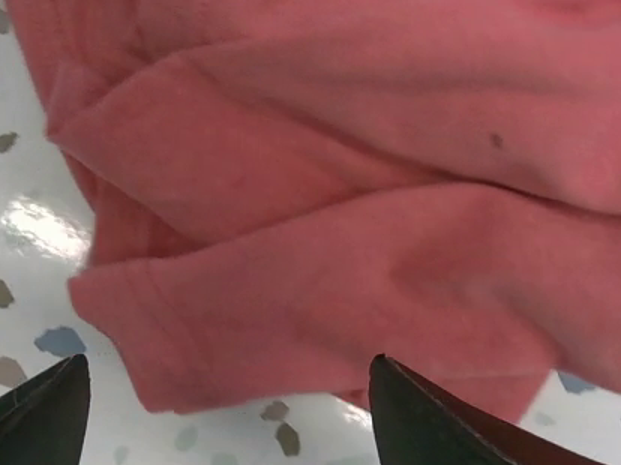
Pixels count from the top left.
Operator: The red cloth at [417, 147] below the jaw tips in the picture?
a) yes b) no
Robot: b)
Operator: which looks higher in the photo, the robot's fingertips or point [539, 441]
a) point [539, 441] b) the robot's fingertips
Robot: b)
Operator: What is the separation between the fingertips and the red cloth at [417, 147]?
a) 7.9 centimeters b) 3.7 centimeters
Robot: a)
